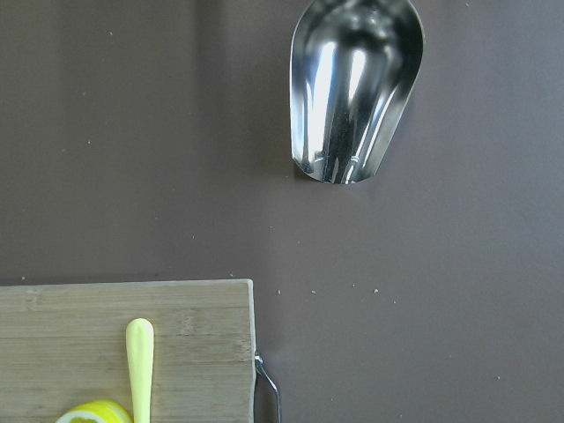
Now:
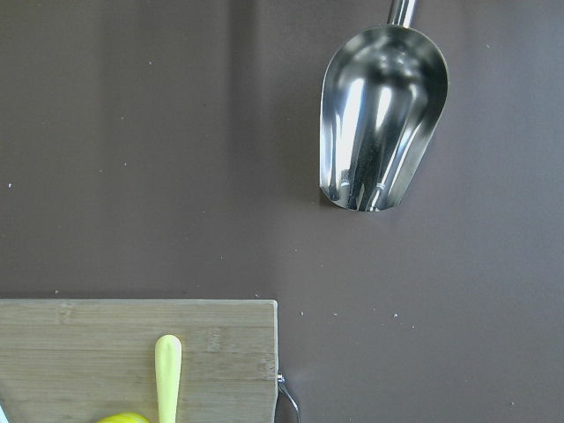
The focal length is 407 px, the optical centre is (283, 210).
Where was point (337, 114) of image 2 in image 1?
[308, 81]
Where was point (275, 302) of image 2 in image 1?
[250, 281]
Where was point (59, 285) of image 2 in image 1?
[25, 271]
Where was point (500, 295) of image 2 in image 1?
[483, 267]
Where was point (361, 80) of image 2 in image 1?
[333, 44]
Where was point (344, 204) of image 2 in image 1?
[319, 177]
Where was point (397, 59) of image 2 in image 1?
[370, 19]
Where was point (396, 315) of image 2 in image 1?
[376, 290]
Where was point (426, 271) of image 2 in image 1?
[407, 244]
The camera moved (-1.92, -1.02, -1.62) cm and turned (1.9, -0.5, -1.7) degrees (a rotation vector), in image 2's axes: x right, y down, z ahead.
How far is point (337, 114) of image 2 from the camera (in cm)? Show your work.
In image 1: (308, 81)
Lens distortion: small
With the camera's turn undone = (308, 81) rotated by (-1.9, 0.5, 1.7) degrees = (315, 96)
Disparity in x = 315 - 337 = -22 px
Pixels from centre = 315 - 283 = 32 px
Depth = (focal length * move right - pixels from centre * move ahead) / disparity = (407 * (-1.92) - 32 * (-1.62)) / (-22) = (-781.44 - (-51.84)) / (-22) = -729.6 / (-22) = 33.2 cm
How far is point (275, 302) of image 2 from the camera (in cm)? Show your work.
In image 1: (250, 281)
Lens distortion: small
With the camera's turn undone = (250, 281) rotated by (-1.9, 0.5, 1.7) degrees = (251, 294)
Disparity in x = 251 - 275 = -24 px
Pixels from centre = 251 - 283 = -32 px
Depth = (focal length * move right - pixels from centre * move ahead) / disparity = (407 * (-1.92) - (-32) * (-1.62)) / (-24) = (-781.44 - 51.84) / (-24) = -833.28 / (-24) = 34.7 cm
